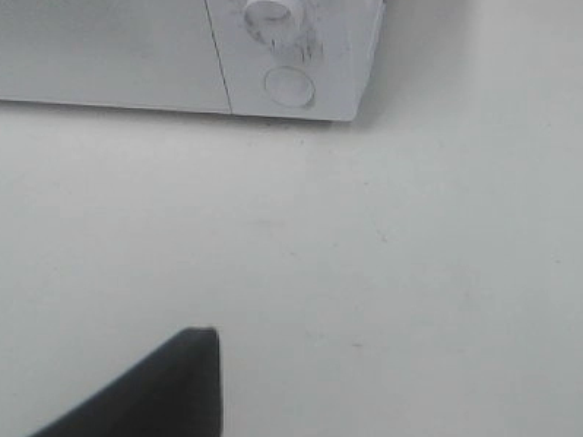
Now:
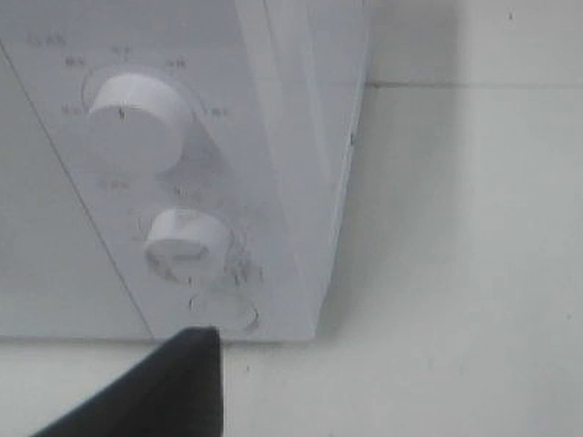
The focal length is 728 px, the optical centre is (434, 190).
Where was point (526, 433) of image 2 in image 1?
[510, 191]
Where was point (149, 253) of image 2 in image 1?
[247, 14]
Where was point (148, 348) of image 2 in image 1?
[224, 128]
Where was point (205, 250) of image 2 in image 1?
[288, 13]
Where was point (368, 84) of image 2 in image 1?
out of view
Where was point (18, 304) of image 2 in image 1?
[134, 74]
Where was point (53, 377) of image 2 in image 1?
[153, 141]
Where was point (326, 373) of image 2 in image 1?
[361, 149]
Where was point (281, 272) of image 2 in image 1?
[336, 51]
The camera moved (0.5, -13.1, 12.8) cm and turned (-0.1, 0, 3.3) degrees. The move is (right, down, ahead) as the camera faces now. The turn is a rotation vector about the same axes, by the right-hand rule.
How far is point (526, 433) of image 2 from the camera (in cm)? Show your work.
Same point in image 1: (510, 191)
Lens distortion: small
With the camera's turn undone = (510, 191) rotated by (0.1, 0, -3.3) degrees = (510, 185)
Shift in y = 185 - 433 = -248 px
Pixels from centre = 185 - 190 = -5 px
Depth = (focal length * move down - pixels from centre * move ahead) / shift = (728 * (-13.1) - (-5) * 12.8) / (-248) = (-9536.8 - (-64)) / (-248) = -9472.8 / (-248) = 38.2 cm
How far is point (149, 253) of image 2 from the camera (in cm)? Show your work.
Same point in image 1: (247, 14)
Lens distortion: small
With the camera's turn undone = (247, 14) rotated by (0.1, 0, -3.3) degrees = (237, 24)
Shift in y = 24 - 253 = -229 px
Pixels from centre = 24 - 190 = -166 px
Depth = (focal length * move down - pixels from centre * move ahead) / shift = (728 * (-13.1) - (-166) * 12.8) / (-229) = (-9536.8 - (-2124.8)) / (-229) = -7412 / (-229) = 32.4 cm
